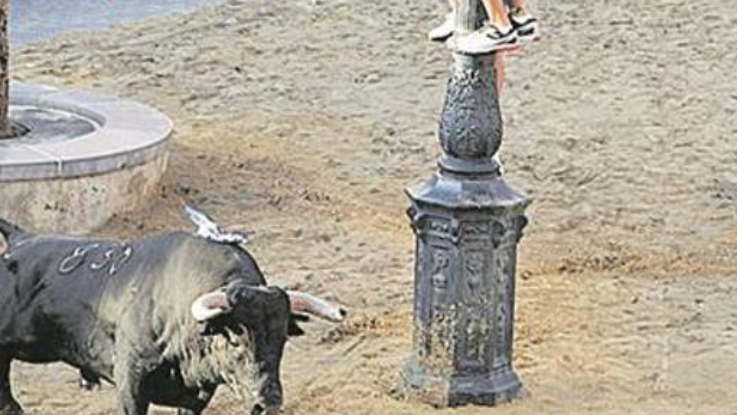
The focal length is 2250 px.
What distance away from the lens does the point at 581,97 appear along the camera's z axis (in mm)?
15865

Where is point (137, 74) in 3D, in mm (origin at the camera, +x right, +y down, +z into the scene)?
(-1682, -972, 16376)

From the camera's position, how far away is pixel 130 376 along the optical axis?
8.11m

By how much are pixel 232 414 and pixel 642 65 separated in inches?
321

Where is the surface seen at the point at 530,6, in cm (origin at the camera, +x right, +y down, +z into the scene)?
(136, -169, 1901)

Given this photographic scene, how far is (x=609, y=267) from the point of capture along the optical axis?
11852 millimetres

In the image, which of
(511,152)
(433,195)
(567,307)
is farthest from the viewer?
(511,152)

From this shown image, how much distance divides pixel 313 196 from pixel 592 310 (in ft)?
8.86

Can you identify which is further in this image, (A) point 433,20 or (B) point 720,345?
(A) point 433,20

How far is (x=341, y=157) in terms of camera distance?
14.2 metres

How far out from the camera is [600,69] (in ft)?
54.9

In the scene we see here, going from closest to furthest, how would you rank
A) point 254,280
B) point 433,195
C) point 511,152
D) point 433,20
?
point 254,280 < point 433,195 < point 511,152 < point 433,20

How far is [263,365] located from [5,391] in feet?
6.62

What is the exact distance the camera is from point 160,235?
842cm

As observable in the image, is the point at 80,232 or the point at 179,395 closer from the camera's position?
the point at 179,395

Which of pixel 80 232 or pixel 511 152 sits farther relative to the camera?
pixel 511 152

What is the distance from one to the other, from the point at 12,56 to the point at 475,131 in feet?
26.7

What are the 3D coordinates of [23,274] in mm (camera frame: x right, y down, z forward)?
(-1342, 262, 8749)

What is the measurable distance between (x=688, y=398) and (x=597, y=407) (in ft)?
1.39

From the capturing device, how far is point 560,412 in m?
9.48

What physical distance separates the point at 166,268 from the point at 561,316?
3.30 m

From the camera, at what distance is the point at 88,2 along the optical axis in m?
19.2

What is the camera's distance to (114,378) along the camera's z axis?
828 cm
